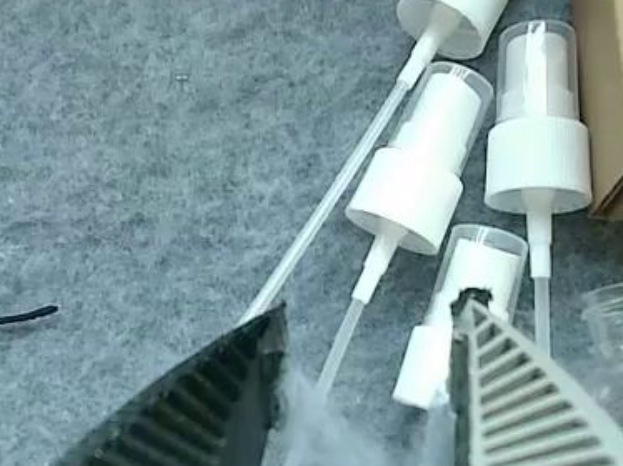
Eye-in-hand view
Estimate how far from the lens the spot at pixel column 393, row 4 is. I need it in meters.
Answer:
approx. 0.196 m
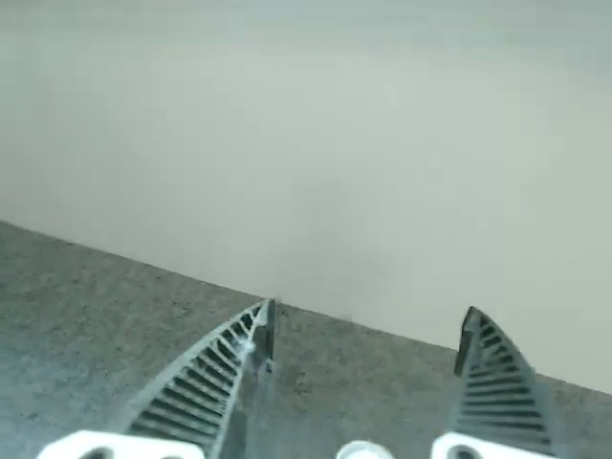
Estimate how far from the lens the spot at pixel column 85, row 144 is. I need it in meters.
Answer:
approx. 0.366 m
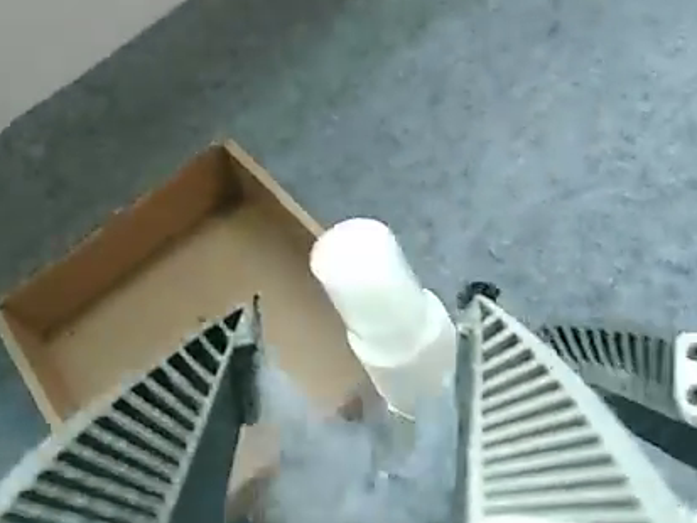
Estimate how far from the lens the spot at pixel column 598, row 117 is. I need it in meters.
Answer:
approx. 0.431 m
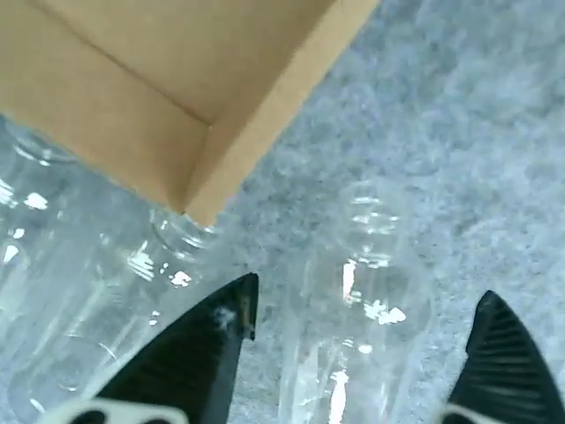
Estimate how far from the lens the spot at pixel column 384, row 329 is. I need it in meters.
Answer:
approx. 0.147 m
